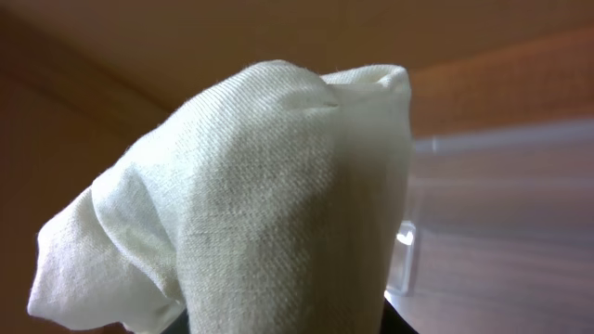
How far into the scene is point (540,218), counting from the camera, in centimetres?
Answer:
24.0
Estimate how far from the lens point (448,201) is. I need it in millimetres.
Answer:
294
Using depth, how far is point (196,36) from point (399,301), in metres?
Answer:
0.465
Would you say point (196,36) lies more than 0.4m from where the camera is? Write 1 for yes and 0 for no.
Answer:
1
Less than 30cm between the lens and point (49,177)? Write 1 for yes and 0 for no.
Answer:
0
